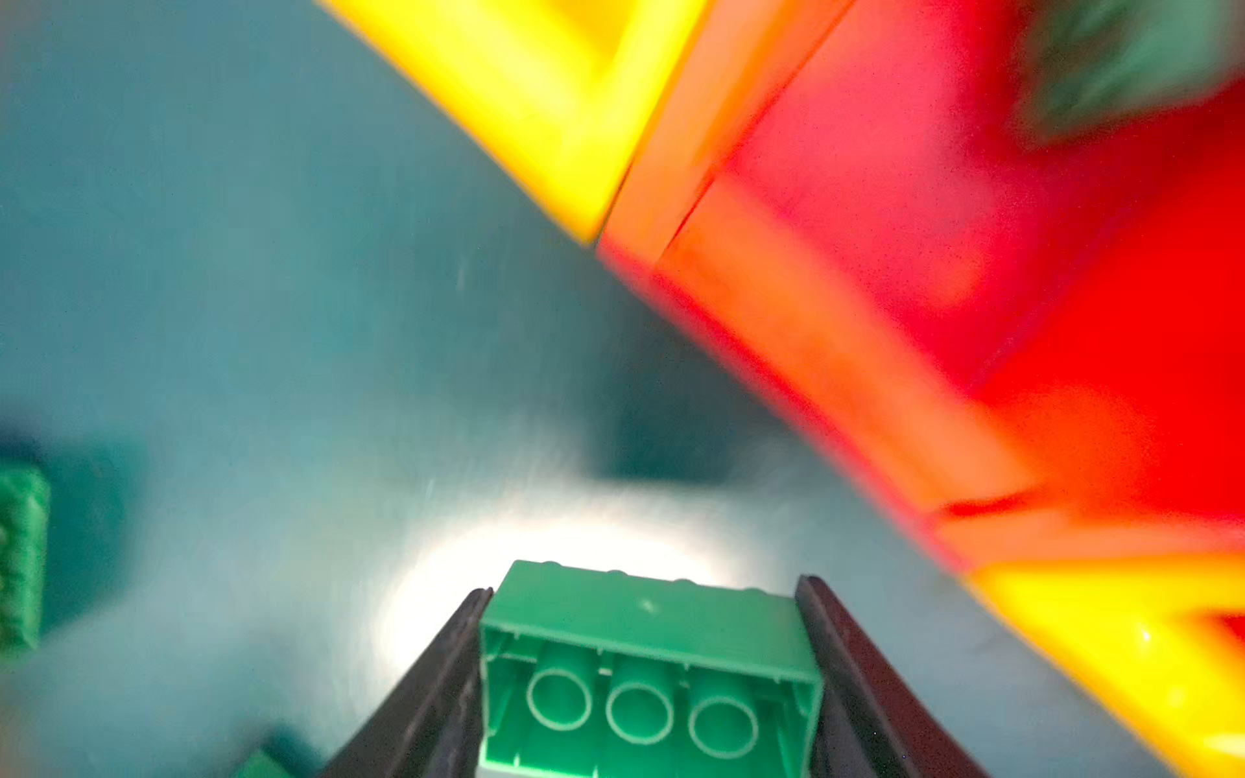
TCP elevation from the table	51 millimetres
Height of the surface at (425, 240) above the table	0 millimetres
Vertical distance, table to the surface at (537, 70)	42 millimetres
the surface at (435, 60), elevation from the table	34 millimetres
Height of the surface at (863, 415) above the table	37 millimetres
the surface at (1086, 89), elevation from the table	21 millimetres
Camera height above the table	140 millimetres
